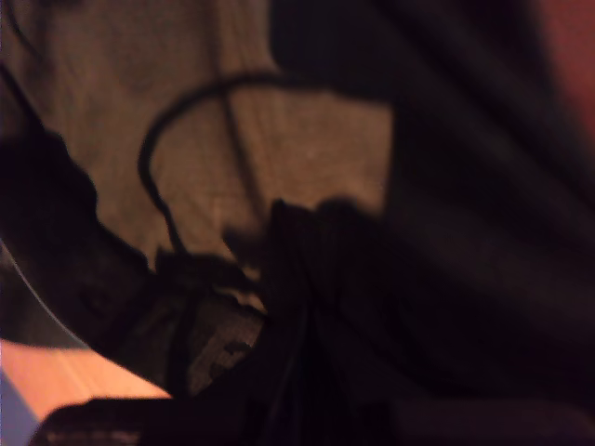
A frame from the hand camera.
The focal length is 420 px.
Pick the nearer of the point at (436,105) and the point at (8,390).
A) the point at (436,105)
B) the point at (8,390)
A) the point at (436,105)
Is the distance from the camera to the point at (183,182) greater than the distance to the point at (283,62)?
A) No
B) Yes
B) Yes
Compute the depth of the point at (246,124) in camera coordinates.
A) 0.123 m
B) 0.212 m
A) 0.123 m
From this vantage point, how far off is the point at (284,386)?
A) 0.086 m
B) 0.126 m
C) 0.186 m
A) 0.086 m
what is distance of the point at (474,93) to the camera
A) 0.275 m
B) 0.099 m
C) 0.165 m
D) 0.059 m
B) 0.099 m
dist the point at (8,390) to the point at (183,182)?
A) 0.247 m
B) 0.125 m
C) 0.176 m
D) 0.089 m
C) 0.176 m
